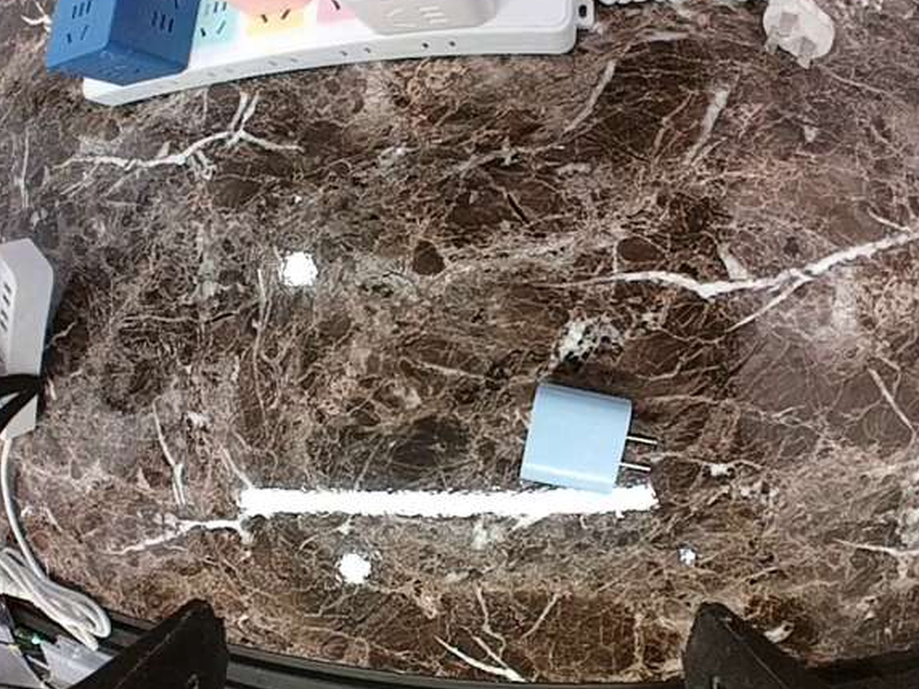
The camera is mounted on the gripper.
Input: Is a right pan the correct fix for the plug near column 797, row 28 being off-centre?
Output: yes
Input: Suppose the image were accidentally flipped horizontally. Would the plug then show up to the left or right of the socket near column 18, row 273?
Output: left
Input: Plotting raw top-origin pixel (x, y) centers on a standard y-up chart, which point sits nearer the chart's top, the plug or the socket?
Output: the socket
Input: As a diptych made by cutting this image in two, which panel omits the socket, right or left?
Output: right
Input: For a loop over y counting down from height-1 in top-left-origin pixel coordinates, which is reached first, the plug or the socket?
Output: the socket
